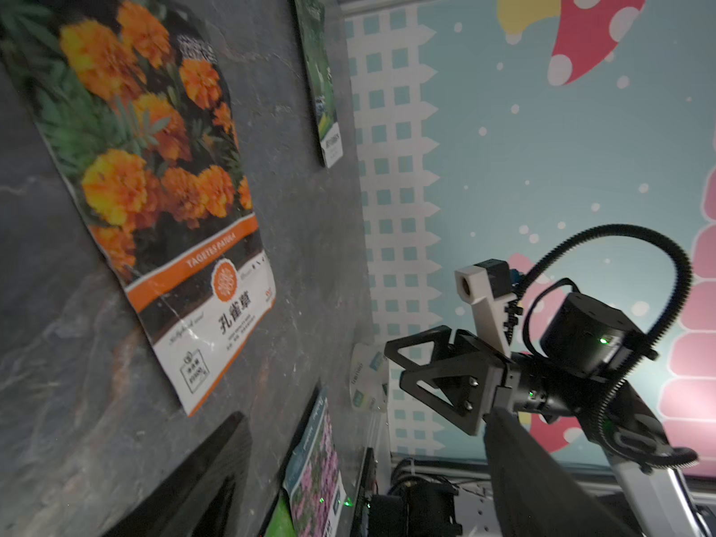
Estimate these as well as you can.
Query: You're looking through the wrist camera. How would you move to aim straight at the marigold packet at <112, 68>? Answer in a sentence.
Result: Adjust 10.3 centimeters to the left and 9.8 centimeters up.
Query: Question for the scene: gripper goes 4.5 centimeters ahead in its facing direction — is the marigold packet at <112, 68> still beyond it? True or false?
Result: true
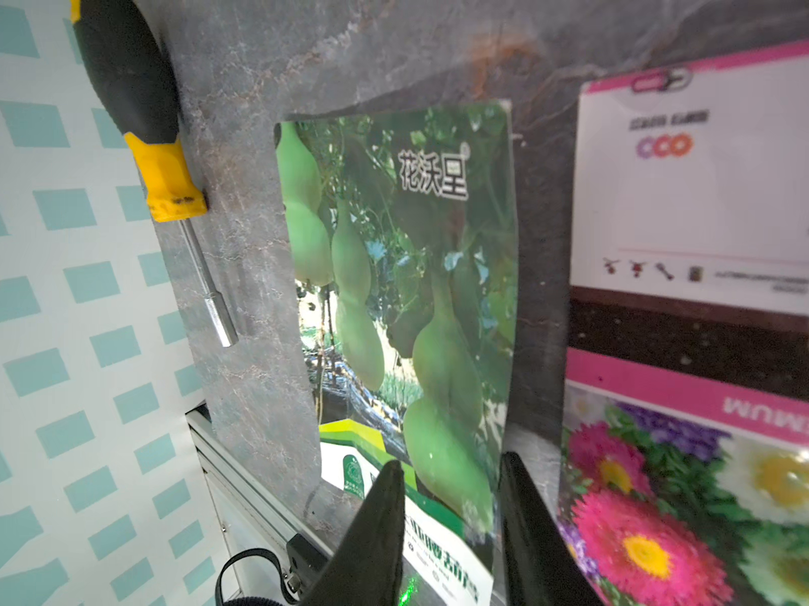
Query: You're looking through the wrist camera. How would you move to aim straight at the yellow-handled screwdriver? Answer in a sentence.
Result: Adjust 15.5 centimeters to the left and 10.6 centimeters up.
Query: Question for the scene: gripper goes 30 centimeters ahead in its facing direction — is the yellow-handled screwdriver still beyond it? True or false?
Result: false
